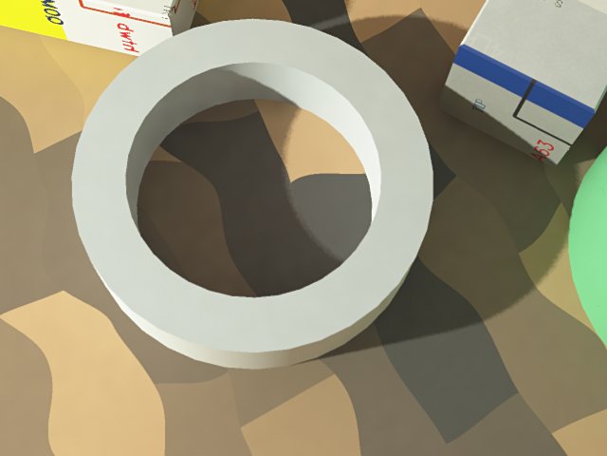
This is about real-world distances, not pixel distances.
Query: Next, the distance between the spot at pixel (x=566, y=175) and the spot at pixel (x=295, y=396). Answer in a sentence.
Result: In the real scene, the spot at pixel (x=566, y=175) and the spot at pixel (x=295, y=396) are separated by 11.6 centimetres, point to point.
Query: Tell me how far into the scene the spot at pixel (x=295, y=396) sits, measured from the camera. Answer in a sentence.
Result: The camera sees the spot at pixel (x=295, y=396) at a depth of 26.7 centimetres.
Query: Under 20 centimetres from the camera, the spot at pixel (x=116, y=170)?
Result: no
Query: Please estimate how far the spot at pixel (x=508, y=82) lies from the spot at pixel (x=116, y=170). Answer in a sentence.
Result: Going straight from the spot at pixel (x=508, y=82) to the spot at pixel (x=116, y=170) covers 12.0 centimetres.
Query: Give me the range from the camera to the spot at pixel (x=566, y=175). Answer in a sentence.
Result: Judging by eye, the spot at pixel (x=566, y=175) is 29.5 centimetres from the camera.
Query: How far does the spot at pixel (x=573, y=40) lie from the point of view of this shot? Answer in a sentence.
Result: The estimated depth of the spot at pixel (x=573, y=40) from the camera is 26.6 centimetres.
